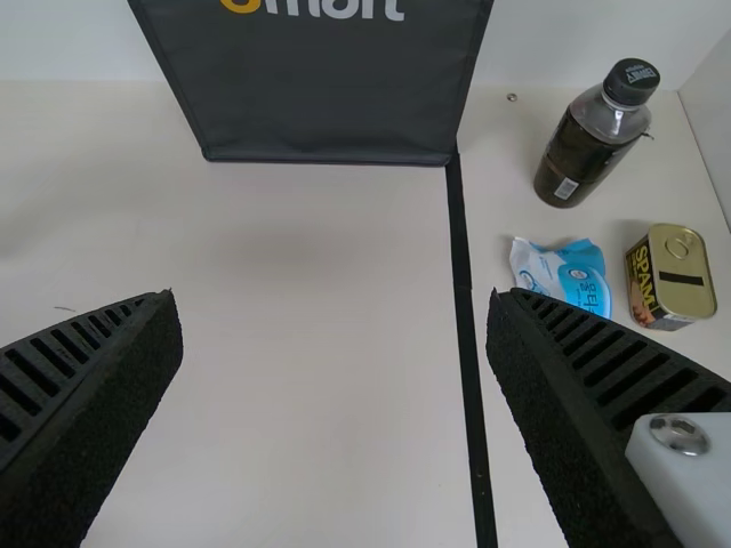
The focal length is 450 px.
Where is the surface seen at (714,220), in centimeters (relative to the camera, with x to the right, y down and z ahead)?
(40.2, -6.1, 51.2)

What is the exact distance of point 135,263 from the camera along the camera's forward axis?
477 mm

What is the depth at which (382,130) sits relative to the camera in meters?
0.49

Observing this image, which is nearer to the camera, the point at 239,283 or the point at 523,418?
the point at 523,418

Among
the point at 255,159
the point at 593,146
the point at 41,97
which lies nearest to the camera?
the point at 593,146

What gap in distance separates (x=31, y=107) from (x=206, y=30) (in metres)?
0.34

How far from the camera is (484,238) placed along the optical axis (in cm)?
49.6

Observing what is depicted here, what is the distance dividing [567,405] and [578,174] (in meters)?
0.44

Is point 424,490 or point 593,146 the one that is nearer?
point 424,490

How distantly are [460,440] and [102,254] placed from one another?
416 mm

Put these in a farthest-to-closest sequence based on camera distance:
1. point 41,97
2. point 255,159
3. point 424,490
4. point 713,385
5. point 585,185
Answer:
point 41,97, point 255,159, point 585,185, point 424,490, point 713,385

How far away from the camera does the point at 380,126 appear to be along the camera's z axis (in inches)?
19.09

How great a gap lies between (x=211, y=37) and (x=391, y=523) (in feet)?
1.48

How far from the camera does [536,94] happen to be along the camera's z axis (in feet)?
1.93

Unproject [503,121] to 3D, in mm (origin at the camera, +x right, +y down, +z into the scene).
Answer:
(173, -193, 567)

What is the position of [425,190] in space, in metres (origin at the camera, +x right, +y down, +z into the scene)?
(0.069, -0.097, 0.522)

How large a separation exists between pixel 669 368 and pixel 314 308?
0.40 metres

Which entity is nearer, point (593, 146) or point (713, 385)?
point (713, 385)

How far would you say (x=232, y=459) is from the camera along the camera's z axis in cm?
39.8

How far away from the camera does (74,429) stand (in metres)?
0.07

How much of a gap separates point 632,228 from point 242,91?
17.68 inches

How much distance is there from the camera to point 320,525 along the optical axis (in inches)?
14.86

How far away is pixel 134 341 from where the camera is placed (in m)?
0.09
